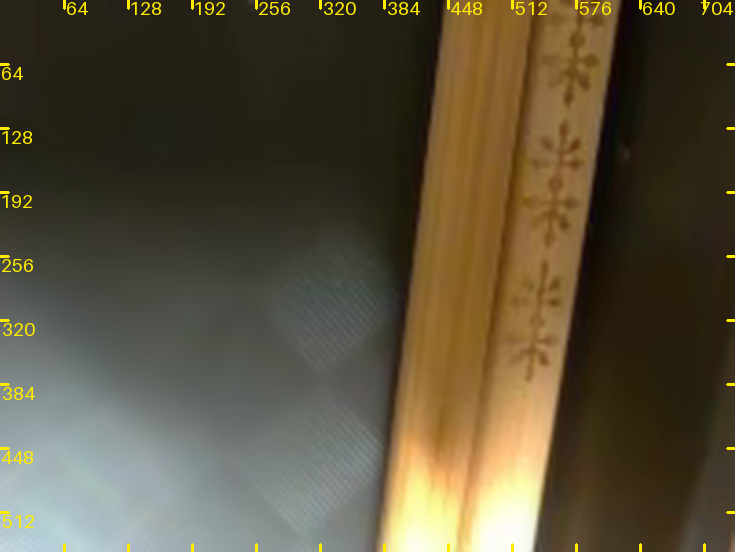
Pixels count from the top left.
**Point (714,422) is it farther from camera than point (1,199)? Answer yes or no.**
yes

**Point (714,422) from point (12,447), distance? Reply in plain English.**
The direct distance between point (714,422) and point (12,447) works out to 2.9 inches.

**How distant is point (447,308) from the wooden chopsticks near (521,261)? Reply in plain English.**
Point (447,308) lies at a distance from the wooden chopsticks near (521,261) of about 0.3 inches.

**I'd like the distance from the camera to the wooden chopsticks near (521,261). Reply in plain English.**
The wooden chopsticks near (521,261) sits 4.9 inches from the camera.

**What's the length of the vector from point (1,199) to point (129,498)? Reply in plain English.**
The direct distance between point (1,199) and point (129,498) works out to 1.4 inches.

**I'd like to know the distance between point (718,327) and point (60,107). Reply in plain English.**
The direct distance between point (718,327) and point (60,107) works out to 2.7 inches.

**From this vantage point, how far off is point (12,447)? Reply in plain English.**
Relative to the camera, point (12,447) sits at a depth of 4.7 inches.

